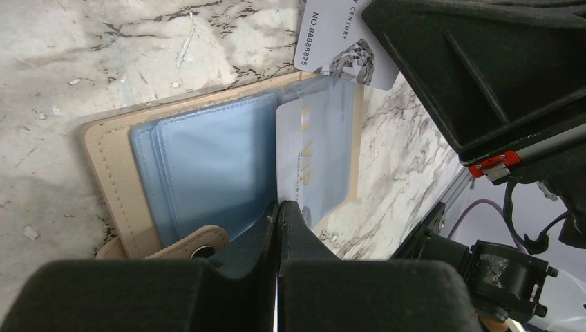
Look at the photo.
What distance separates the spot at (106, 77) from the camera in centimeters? 9cm
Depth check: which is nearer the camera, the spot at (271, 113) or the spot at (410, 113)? The spot at (271, 113)
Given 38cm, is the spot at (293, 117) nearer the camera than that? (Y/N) Y
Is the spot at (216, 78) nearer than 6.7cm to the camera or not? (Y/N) N
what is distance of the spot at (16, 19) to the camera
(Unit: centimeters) 7cm
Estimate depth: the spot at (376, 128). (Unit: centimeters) 24cm
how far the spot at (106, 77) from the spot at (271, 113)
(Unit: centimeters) 7cm
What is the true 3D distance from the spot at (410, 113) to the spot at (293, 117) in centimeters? 18cm
